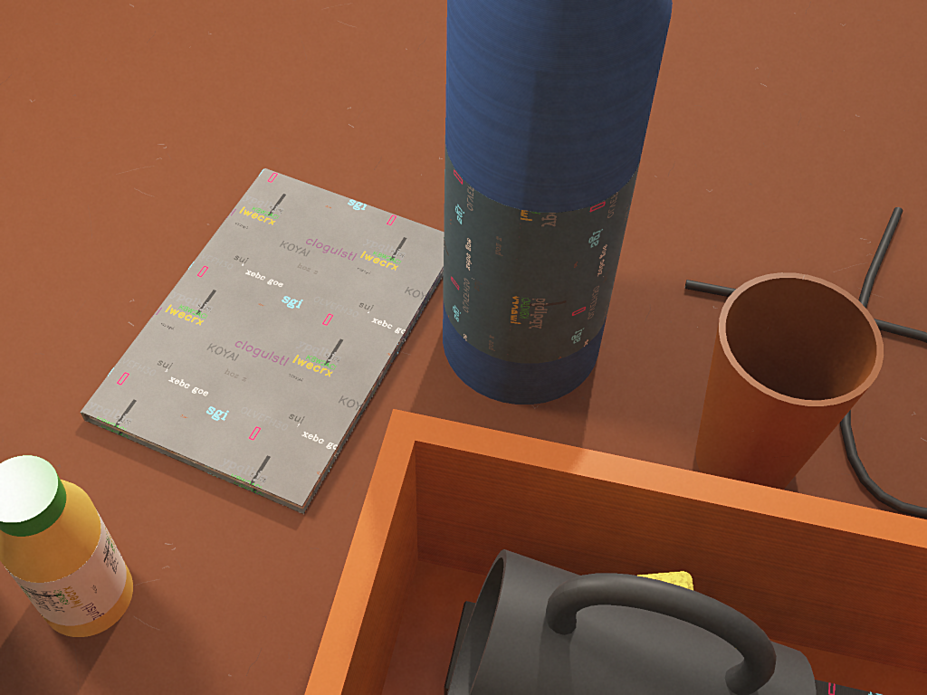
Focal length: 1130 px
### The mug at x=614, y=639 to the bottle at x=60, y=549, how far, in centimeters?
23.6 cm

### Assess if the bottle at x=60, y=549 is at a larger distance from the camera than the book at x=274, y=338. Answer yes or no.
no

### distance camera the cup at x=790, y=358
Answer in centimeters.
56.0 cm

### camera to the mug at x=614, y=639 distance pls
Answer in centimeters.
37.1 cm

